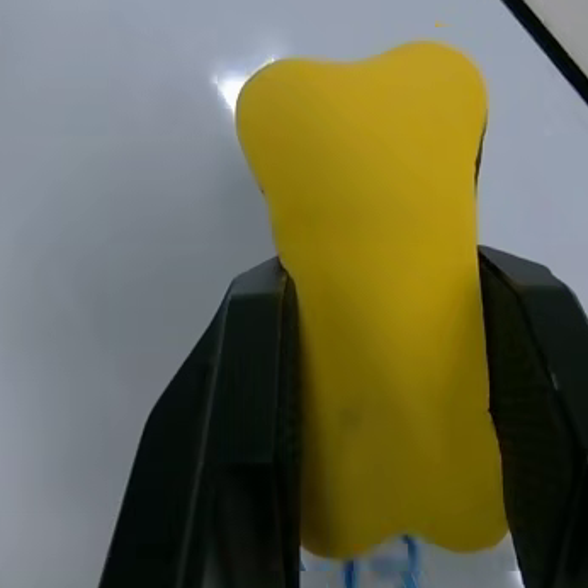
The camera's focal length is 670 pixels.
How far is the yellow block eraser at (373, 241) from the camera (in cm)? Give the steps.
True size ≈ 6.5 cm
Endpoints: (357, 61), (400, 536)
Size in the image = √((400 - 357)² + (536 - 61)²) = 477 px
Depth = focal length × true size / size in the image = 670 × 6.5 / 477 = 9.1 cm
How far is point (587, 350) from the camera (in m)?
0.070
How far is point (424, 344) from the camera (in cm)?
8.5
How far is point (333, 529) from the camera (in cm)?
8.4
